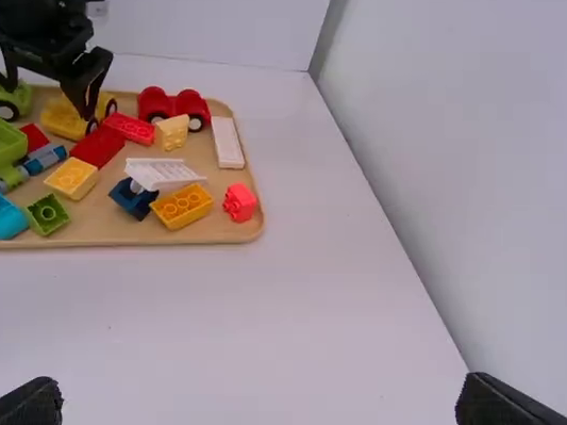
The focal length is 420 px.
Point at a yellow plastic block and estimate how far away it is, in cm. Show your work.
Location: (186, 206)
Opposite edges: (159, 218), (208, 194)
Size in pixels = sqrt((208 - 159)^2 + (218 - 194)^2) = 55 px
True size ≈ 6.1 cm
Depth = focal length * true size / size in pixels = 420 * 6.1 / 55 = 46.6 cm
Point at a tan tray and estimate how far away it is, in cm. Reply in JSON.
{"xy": [101, 224], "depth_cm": 43.3}
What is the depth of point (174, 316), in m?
0.39
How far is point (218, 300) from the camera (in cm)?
41.2
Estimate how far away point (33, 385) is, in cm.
8.6
